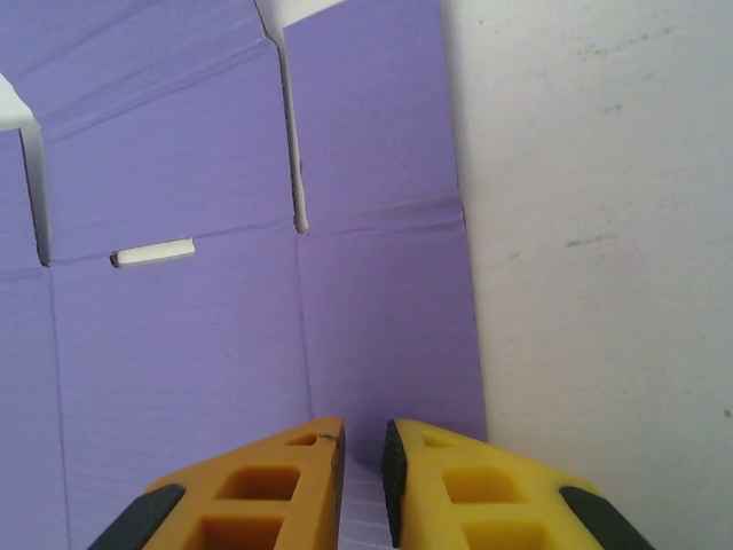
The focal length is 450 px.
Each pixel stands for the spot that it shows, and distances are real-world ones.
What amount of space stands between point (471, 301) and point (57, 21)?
154 mm

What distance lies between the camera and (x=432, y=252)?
0.289 ft

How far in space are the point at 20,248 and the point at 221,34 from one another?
107mm

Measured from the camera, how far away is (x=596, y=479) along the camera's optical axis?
0.254 feet

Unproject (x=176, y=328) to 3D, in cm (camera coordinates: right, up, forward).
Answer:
(-5.1, -1.4, 11.9)

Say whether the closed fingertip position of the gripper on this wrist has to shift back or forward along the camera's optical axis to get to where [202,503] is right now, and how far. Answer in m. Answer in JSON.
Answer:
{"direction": "back", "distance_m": 0.033}

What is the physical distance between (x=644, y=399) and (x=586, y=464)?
15 mm

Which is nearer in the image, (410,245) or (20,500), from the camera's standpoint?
(410,245)

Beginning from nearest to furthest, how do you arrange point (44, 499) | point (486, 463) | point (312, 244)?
point (486, 463) < point (312, 244) < point (44, 499)

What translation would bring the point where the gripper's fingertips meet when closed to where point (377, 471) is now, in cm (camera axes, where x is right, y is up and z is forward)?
(0.1, -0.6, 0.1)

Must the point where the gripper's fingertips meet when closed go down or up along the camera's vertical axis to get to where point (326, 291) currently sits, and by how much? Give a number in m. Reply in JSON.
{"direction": "up", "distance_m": 0.032}

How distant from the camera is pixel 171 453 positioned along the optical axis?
0.402ft

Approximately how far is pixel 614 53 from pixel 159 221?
0.111 metres

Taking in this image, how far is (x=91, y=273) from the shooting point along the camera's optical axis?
0.443 feet

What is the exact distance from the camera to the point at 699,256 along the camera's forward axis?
0.070 m

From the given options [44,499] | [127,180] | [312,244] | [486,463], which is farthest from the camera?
[44,499]

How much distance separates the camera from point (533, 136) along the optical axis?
3.19 inches

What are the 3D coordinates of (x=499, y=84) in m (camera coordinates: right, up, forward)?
(0.024, 0.036, 0.083)

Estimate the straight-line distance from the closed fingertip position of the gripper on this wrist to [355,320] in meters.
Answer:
0.026

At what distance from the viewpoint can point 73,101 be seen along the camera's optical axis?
0.137m

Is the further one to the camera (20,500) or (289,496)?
(20,500)

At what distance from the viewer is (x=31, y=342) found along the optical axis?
15.1 centimetres

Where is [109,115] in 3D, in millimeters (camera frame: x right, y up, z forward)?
(-76, 46, 129)

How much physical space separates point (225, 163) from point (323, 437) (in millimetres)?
69

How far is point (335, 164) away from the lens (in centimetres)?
9.6

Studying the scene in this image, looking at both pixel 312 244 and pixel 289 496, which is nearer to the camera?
pixel 289 496

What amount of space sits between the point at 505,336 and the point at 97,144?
127 mm
